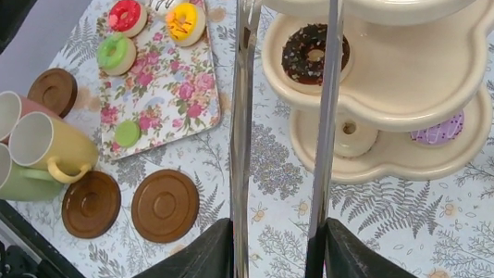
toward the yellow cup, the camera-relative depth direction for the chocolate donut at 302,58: farther
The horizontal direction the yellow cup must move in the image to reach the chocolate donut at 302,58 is right.
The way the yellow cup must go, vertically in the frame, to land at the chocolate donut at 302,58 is up.
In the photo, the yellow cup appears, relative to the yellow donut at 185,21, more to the left.
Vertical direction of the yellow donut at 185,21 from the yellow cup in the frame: up
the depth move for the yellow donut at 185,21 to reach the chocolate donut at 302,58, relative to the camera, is closer
